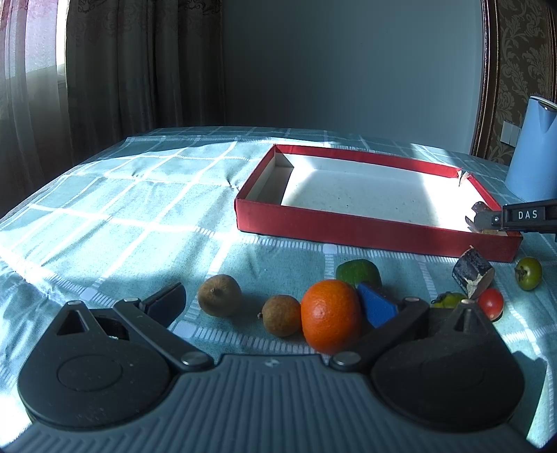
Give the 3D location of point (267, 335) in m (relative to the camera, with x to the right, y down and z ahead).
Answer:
(-0.004, 0.069, 0.150)

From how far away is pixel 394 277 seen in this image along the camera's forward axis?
0.638 ft

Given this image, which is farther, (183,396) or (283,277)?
(283,277)

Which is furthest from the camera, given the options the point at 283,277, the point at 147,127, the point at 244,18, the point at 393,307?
the point at 244,18

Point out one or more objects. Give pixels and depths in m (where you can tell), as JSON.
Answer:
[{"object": "red tomato", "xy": [491, 304]}, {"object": "green fruit", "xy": [358, 274], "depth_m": 0.164}, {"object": "checked tablecloth", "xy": [122, 194], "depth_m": 0.306}]

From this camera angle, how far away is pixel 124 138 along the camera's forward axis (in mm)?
791

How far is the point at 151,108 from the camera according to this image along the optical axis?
2.750 feet

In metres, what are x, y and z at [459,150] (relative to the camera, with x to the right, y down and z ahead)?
(0.825, -0.329, 0.904)

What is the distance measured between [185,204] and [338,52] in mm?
1049

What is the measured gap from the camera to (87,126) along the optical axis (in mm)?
681

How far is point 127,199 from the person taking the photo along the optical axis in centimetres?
29.4

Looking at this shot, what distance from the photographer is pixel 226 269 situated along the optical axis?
20.1 centimetres

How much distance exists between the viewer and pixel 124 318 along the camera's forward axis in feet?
0.253

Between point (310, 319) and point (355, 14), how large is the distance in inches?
48.11

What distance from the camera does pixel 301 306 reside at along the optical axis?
138 millimetres

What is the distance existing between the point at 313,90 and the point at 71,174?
103.3 cm

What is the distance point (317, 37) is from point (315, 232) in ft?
3.631

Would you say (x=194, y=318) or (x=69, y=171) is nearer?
(x=194, y=318)
